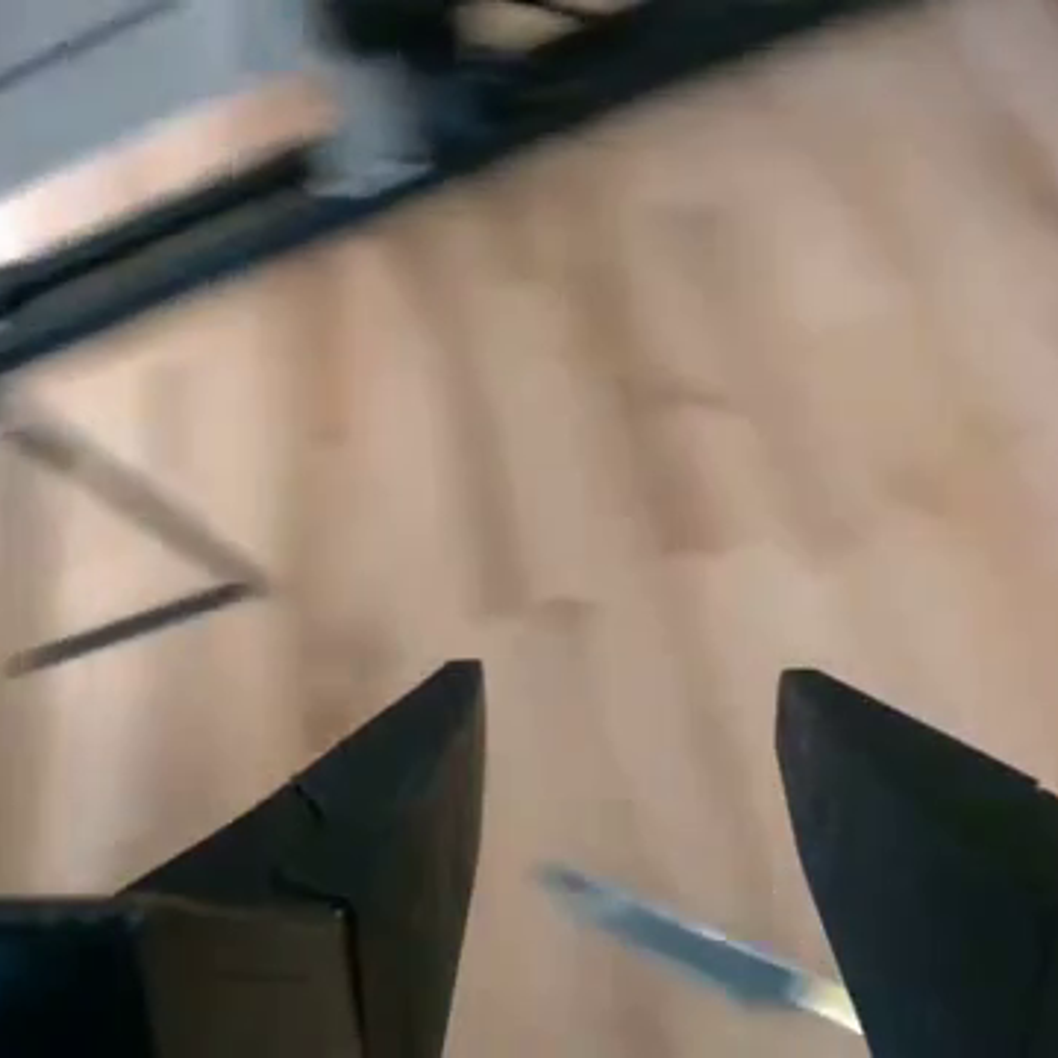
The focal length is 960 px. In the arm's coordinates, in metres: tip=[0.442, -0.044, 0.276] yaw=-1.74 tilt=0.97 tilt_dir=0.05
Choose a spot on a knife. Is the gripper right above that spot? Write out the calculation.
Knife: at (762, 983)
Going straight down, the gripper lands at: (820, 1004)
Error right in the picture: about -0.017 m
Error up in the picture: about 0.007 m
Picture right, in the arm's axes = (cos(yaw), sin(yaw)) = (cos(-1.74), sin(-1.74)) = (-0.168, -0.986)
Picture up, in the arm's axes = (-sin(yaw), cos(yaw)) = (0.986, -0.168)
Move = error right * picture right + error up * picture up = -0.017 * (-0.168, -0.986) + 0.007 * (0.986, -0.168) = (0.010, 0.016) m
Goal = tip + move = (0.442, -0.044) + (0.010, 0.016) = (0.452, -0.028) m
Distance to move = sqrt(0.010^2 + 0.016^2) = 0.019 m
Lined up (within 0.02 m)? 0.019 < 0.02, so yes
